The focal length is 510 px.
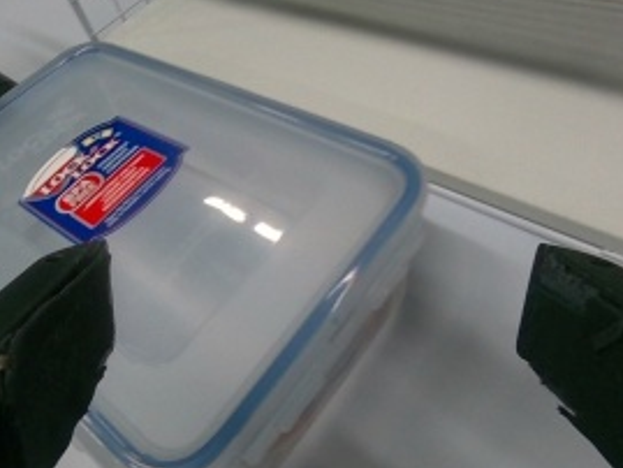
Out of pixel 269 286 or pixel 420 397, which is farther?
pixel 420 397

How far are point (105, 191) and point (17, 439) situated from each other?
123 millimetres

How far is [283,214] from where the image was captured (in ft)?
0.507

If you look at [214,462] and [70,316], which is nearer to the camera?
[70,316]

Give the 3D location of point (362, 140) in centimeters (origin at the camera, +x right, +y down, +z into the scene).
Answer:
(1.6, -3.1, 16.9)

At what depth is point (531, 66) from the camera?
26.0 centimetres

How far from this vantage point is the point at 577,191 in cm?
21.0

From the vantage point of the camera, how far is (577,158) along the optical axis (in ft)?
0.722

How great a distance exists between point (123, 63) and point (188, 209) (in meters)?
0.103

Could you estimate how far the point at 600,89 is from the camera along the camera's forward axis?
0.242 meters

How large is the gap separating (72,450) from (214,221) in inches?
4.30

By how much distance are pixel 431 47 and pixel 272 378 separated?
0.729 feet

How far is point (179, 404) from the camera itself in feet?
0.403

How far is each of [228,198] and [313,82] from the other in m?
0.142

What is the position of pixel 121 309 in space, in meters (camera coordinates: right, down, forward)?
(-0.055, 0.022, 0.141)

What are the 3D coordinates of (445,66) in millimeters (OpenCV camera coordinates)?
(69, -87, 270)

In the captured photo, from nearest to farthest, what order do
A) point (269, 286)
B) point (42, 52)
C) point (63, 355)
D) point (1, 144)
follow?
point (63, 355)
point (269, 286)
point (1, 144)
point (42, 52)

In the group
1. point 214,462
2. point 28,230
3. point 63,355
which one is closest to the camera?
point 63,355

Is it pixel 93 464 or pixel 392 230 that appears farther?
pixel 93 464

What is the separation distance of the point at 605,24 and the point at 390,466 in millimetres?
243

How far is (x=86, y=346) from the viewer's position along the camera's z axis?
0.255ft

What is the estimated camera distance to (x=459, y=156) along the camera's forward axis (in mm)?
231

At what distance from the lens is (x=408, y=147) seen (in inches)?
9.43
